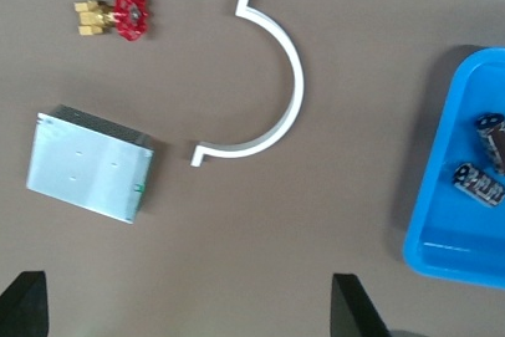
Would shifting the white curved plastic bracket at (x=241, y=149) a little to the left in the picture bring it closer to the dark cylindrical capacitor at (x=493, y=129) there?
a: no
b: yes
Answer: a: no
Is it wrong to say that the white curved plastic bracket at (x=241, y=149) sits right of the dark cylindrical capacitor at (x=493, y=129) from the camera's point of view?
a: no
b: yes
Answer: b: yes
